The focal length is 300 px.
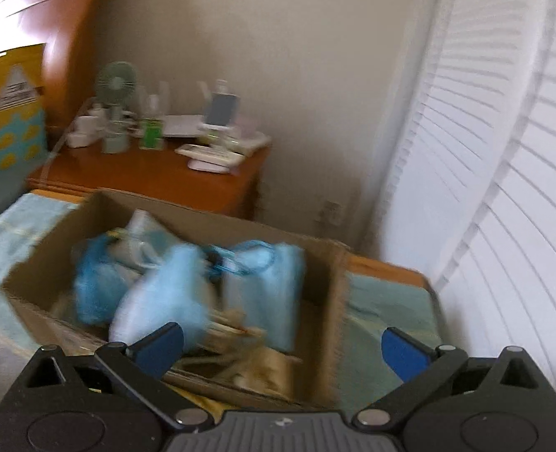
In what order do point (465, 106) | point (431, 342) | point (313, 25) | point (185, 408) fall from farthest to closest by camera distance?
point (313, 25), point (465, 106), point (431, 342), point (185, 408)

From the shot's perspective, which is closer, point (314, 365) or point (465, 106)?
point (314, 365)

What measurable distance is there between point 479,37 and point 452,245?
36.5cm

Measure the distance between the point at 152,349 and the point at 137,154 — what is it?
629 millimetres

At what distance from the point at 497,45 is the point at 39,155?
988mm

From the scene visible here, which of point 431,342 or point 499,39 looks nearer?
point 431,342

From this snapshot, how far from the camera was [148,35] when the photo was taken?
688 mm

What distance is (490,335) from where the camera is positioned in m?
0.207

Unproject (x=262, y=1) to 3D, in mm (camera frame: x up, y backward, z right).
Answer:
(570, -624, -41)

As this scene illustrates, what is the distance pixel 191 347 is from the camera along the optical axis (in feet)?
0.490

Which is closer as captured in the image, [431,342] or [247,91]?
[431,342]

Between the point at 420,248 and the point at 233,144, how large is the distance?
1.448ft

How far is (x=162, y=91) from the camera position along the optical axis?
2.532 feet

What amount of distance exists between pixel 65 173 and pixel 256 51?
53.4cm

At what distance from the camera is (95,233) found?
250 millimetres

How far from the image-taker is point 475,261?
263 millimetres

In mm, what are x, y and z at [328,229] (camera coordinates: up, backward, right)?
(-9, -938, 154)

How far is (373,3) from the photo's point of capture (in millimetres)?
587

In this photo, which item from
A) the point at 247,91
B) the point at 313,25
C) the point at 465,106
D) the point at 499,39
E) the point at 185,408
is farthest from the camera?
the point at 247,91

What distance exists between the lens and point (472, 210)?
0.282 m

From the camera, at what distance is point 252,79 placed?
0.739 m

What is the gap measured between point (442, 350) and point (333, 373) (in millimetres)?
79

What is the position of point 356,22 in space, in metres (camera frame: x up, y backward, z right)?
(0.506, -0.622, 0.188)
